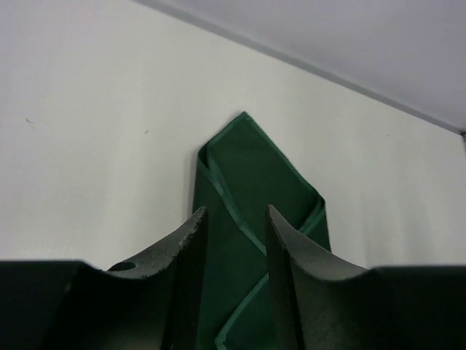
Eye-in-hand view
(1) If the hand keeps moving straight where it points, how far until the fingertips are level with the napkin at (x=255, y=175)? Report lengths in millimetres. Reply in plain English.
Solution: The forward offset of the napkin at (x=255, y=175) from the gripper's fingertips along the tool axis is 194 mm.
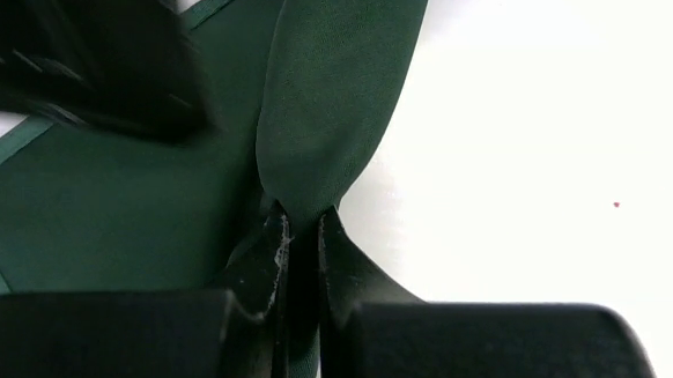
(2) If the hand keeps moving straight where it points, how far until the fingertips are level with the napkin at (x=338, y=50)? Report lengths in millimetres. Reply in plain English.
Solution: The forward offset of the napkin at (x=338, y=50) from the gripper's fingertips along the tool axis is 36 mm.
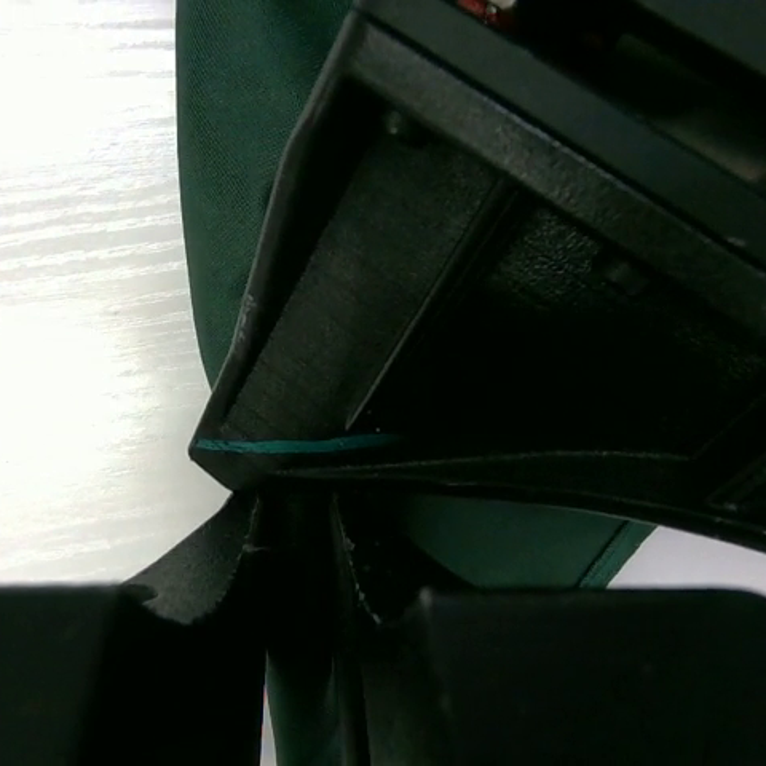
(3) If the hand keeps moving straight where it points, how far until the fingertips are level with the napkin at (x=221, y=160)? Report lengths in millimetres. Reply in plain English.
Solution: The forward offset of the napkin at (x=221, y=160) from the gripper's fingertips along the tool axis is 40 mm.
